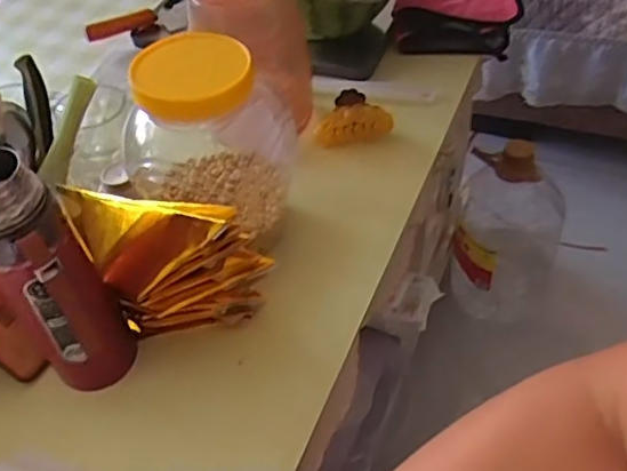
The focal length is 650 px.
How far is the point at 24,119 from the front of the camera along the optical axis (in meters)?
0.61

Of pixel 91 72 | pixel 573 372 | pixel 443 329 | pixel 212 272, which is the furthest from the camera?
pixel 443 329

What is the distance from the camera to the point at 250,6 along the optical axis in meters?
0.61

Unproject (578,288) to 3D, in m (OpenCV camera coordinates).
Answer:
(0.487, 0.098, 1.192)

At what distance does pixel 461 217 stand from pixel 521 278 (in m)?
0.15

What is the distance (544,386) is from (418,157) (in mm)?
364

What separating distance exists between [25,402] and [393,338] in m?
0.54

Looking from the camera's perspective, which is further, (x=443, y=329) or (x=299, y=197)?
(x=443, y=329)

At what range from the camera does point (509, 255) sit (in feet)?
3.54

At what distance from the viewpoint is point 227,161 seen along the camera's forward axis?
63.6 centimetres

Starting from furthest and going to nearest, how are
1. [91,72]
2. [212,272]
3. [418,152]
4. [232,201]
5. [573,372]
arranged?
[91,72]
[418,152]
[232,201]
[212,272]
[573,372]

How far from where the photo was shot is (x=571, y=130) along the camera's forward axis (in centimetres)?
138.4

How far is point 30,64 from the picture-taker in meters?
0.59

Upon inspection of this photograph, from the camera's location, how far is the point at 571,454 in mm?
366

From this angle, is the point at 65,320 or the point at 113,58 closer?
the point at 65,320

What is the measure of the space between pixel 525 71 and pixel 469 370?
57.6cm

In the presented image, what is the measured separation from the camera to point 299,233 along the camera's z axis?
63.9 cm

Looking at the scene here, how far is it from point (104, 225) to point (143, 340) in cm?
10.8

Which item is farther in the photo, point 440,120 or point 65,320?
point 440,120

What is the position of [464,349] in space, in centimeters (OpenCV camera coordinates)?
(27.5, 20.8, 118.6)

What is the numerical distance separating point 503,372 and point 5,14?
3.378 feet

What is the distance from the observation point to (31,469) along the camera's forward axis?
0.50 m

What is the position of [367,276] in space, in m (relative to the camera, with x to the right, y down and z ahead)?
(0.052, 0.039, 0.626)
